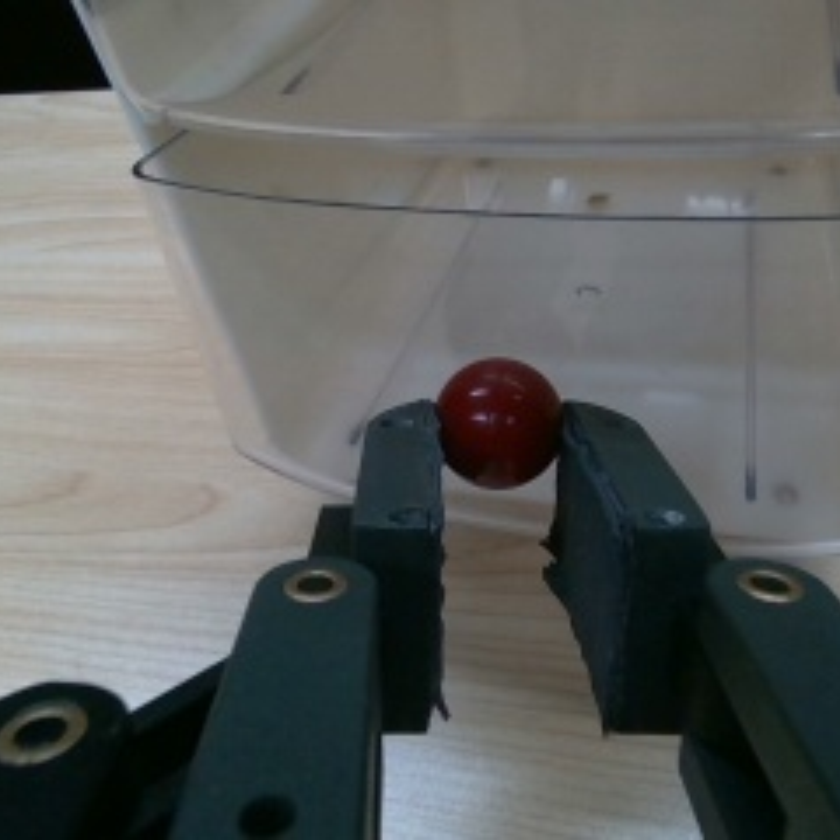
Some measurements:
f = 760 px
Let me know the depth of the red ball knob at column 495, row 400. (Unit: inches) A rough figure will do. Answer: 4
